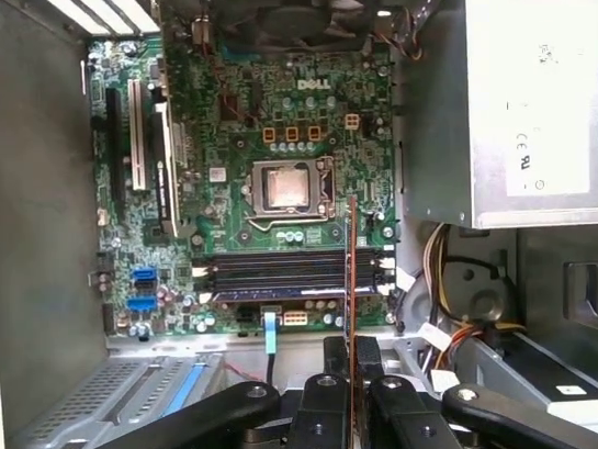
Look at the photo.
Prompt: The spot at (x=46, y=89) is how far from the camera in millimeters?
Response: 303

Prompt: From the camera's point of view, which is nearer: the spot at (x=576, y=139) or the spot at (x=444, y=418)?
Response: spot at (x=444, y=418)

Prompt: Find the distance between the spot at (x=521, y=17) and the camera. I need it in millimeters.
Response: 208

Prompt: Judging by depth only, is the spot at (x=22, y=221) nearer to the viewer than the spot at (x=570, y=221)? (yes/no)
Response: No

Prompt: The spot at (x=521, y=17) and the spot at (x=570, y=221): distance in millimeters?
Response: 105

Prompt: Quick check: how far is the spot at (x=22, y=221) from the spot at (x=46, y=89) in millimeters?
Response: 96

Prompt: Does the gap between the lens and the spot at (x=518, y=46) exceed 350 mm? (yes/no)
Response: No

